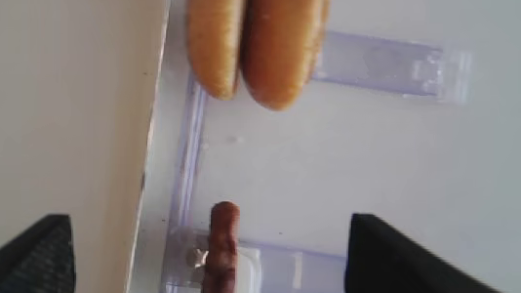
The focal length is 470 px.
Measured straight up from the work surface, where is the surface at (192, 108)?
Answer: Approximately 0.0 inches.
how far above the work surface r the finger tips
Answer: Approximately 7.8 inches.
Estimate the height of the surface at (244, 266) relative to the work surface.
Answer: Approximately 1.3 inches.
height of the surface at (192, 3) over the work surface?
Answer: Approximately 3.6 inches.
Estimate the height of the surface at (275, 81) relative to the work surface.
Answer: Approximately 3.2 inches.
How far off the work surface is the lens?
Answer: Approximately 12.6 inches.
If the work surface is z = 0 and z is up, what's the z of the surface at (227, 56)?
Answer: Approximately 3.7 inches.
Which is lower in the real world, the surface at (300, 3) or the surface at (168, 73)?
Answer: The surface at (168, 73).
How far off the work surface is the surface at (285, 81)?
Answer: Approximately 3.3 inches.
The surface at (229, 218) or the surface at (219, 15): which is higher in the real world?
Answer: The surface at (219, 15).
